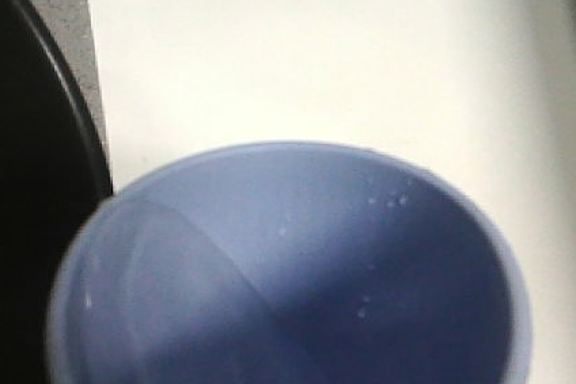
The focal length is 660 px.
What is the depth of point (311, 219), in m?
0.153
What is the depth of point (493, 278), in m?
0.123
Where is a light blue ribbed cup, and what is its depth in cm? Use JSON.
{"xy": [287, 350], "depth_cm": 16.8}
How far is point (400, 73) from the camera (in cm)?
35.1
